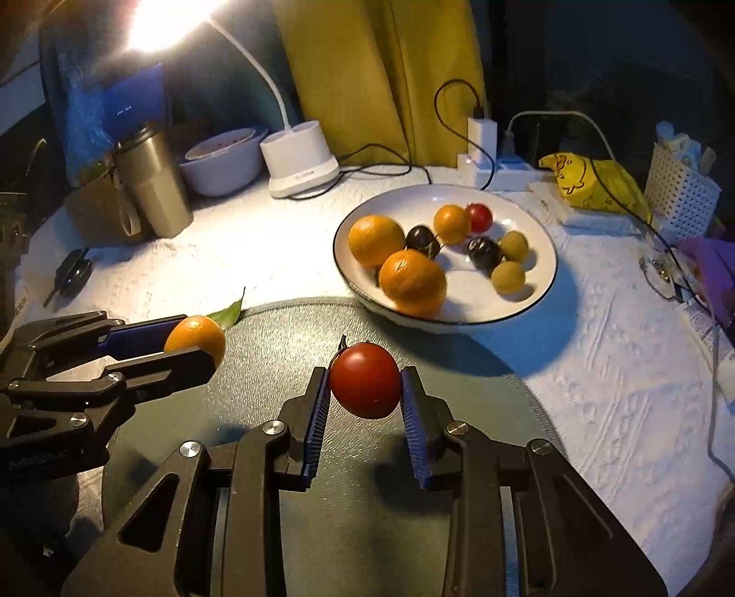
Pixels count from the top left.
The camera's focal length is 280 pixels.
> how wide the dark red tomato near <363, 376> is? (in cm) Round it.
Around 3 cm, I'd say.
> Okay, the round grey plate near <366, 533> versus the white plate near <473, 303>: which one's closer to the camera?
the round grey plate
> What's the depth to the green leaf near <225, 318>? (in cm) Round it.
Approximately 21 cm.
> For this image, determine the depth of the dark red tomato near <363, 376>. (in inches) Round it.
4 in or so.
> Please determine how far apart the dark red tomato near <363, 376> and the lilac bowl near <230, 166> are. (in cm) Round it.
My estimate is 37 cm.
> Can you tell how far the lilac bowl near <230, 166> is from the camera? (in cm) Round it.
34 cm, roughly.
